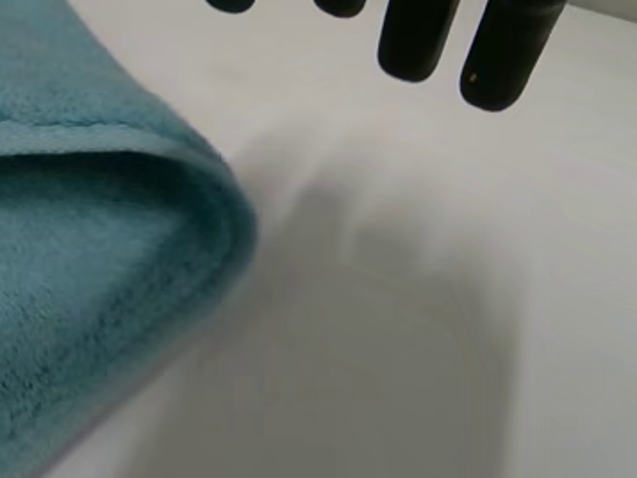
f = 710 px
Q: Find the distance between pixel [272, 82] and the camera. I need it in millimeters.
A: 294 mm
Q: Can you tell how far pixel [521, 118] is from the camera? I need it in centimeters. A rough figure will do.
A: 32 cm
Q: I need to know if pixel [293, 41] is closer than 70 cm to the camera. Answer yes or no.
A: yes
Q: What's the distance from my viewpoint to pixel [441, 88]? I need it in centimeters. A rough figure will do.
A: 33 cm
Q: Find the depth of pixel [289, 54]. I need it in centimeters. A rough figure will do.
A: 33 cm
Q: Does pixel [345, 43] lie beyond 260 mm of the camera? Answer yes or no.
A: yes
